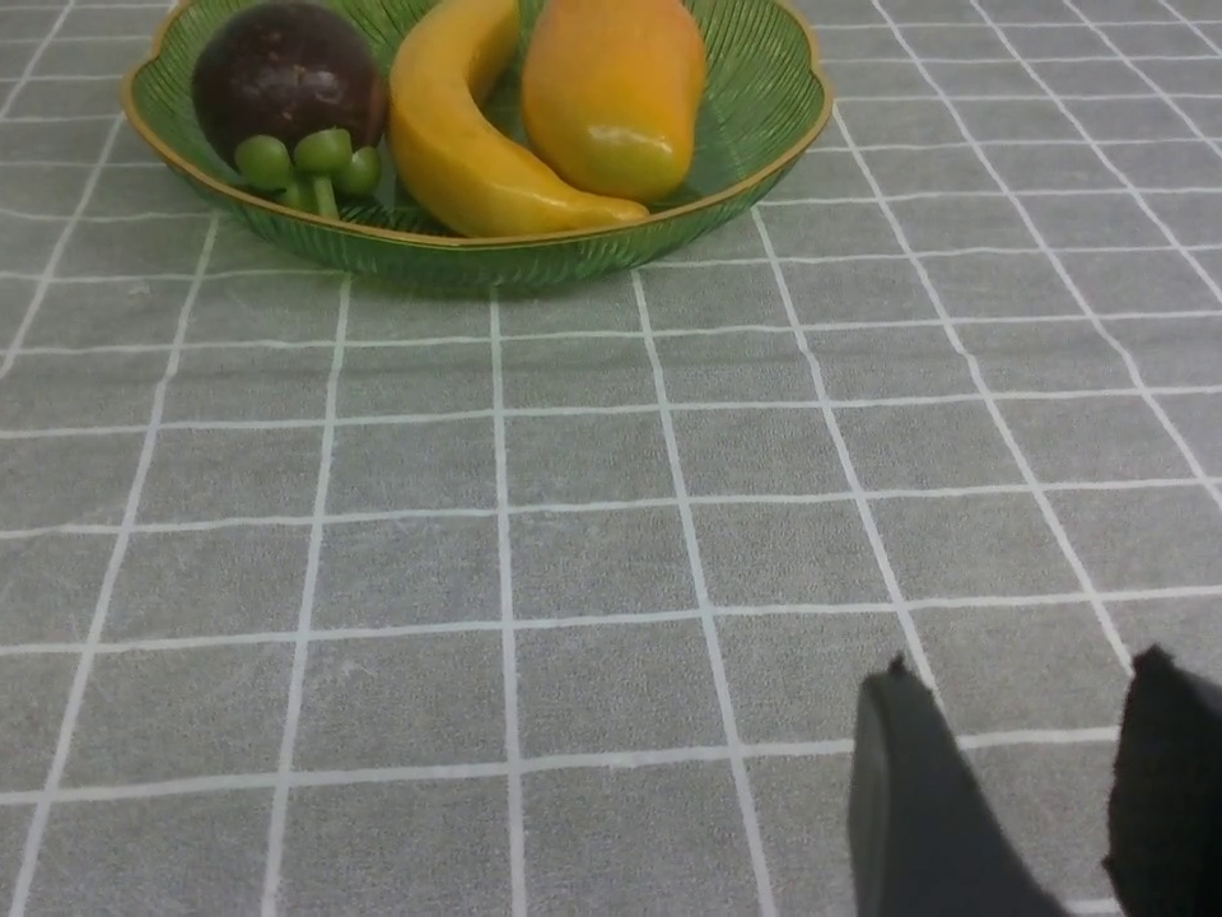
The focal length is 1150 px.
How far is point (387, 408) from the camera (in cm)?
33.0
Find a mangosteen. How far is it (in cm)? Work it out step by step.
Location: (289, 84)
Opposite edges: (192, 92), (377, 65)
Size in pixels = sqrt((377 - 192)^2 + (92 - 65)^2) = 187 px
Actual size: about 6.0 cm
Distance from the camera = focal length * actual size / size in pixels = 1150 * 6.0 / 187 = 36.9 cm
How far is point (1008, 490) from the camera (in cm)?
30.8
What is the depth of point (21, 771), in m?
0.242
